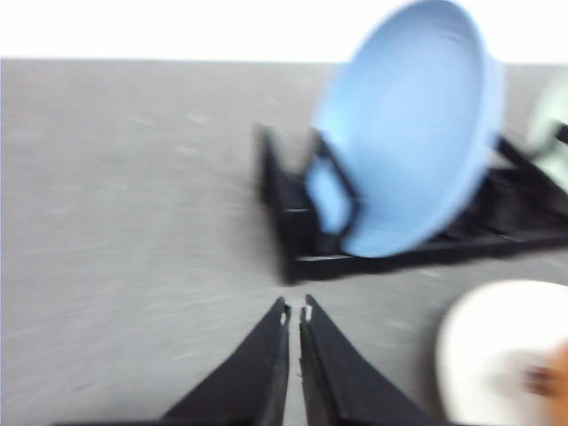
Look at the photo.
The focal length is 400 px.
Estimate the camera's range to the spot at pixel [403, 27].

~34.8 cm.

If you measured from the camera, would the spot at pixel [299, 92] or the spot at pixel [489, 80] be closer?

The spot at pixel [489, 80].

How far from the camera would you say the spot at pixel [411, 383] is?

~27.2 cm.

The spot at pixel [71, 127] and the spot at pixel [551, 398]: which of them is farther from the lens?

The spot at pixel [71, 127].

From where this photo was taken, how far away is the spot at pixel [81, 382]?

~25.0 cm.

Please compute the straight-line distance between the spot at pixel [411, 383] and the spot at pixel [81, 382].

~21.1 cm.

